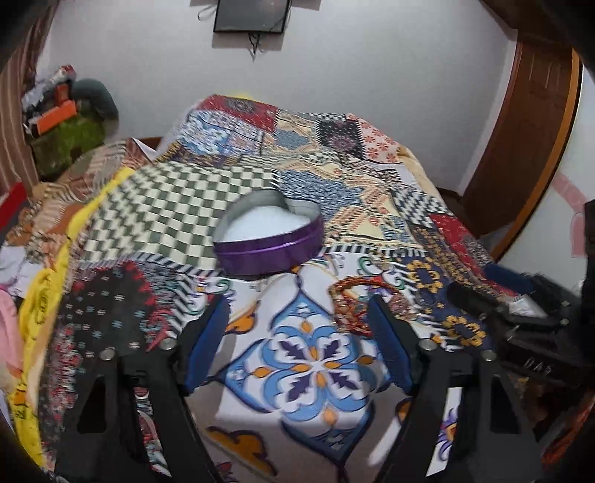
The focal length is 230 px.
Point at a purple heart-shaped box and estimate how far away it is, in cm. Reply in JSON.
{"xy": [282, 252], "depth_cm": 18.1}
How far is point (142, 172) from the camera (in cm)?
26.7
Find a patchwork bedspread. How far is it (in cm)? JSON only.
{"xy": [298, 399], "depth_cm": 9.7}
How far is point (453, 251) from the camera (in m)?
0.283
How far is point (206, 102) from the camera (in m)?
0.559
